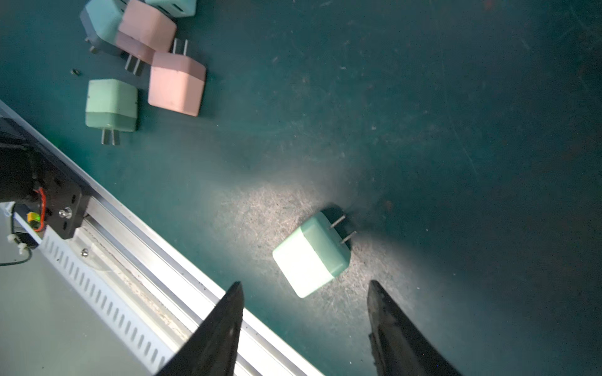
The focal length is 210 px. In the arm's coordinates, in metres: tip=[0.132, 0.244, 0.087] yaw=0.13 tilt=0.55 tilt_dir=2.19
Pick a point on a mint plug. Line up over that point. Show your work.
Mint plug: pixel (313, 257)
Going straight down, the gripper lands at: (330, 258)
Offset right in the picture ≈ -0.011 m
Offset up in the picture ≈ -0.001 m
Picture right, in the arm's axes = (cos(yaw), sin(yaw)) = (cos(0.13), sin(0.13)) = (0.992, 0.130)
Picture up, in the arm's axes = (-sin(yaw), cos(yaw)) = (-0.130, 0.992)
Move = offset right × picture right + offset up × picture up = -0.011 × (0.992, 0.130) + (-0.001) × (-0.130, 0.992) = (-0.011, -0.002) m
Goal = tip + move = (0.132, 0.244) + (-0.011, -0.002) = (0.121, 0.242) m
Length of the move = √((-0.011)² + (-0.002)²) = 0.011 m
Lined up already (within 0.02 m)? 0.011 < 0.02, so yes
